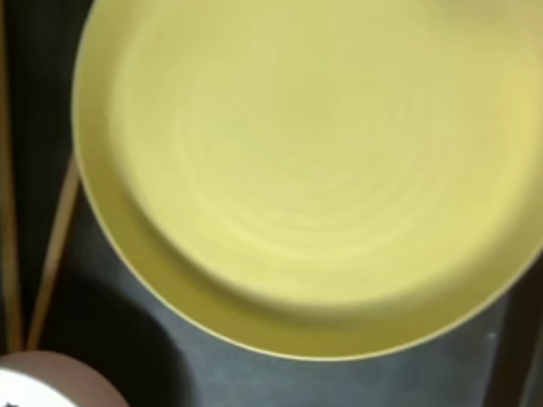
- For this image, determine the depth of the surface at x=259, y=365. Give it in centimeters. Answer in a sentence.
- The depth of the surface at x=259, y=365 is 26.9 centimeters.
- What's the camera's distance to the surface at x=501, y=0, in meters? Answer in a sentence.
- From the viewpoint of this photo, the surface at x=501, y=0 is 0.229 meters away.
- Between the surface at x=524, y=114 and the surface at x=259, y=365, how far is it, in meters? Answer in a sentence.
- The Euclidean distance from the surface at x=259, y=365 to the surface at x=524, y=114 measures 0.143 meters.
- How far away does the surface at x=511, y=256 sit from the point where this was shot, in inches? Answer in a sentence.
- The surface at x=511, y=256 appears at a camera distance of 9.1 inches.
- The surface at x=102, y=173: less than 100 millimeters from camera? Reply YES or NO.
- NO.
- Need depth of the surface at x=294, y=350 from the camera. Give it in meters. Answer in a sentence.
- The range from the camera to the surface at x=294, y=350 is 0.250 meters.
